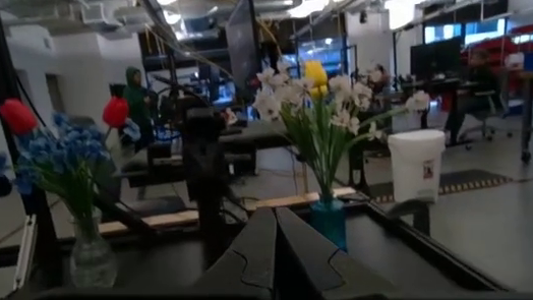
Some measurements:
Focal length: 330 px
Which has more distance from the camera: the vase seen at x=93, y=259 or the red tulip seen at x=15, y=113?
The vase.
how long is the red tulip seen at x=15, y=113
4.8 centimetres.
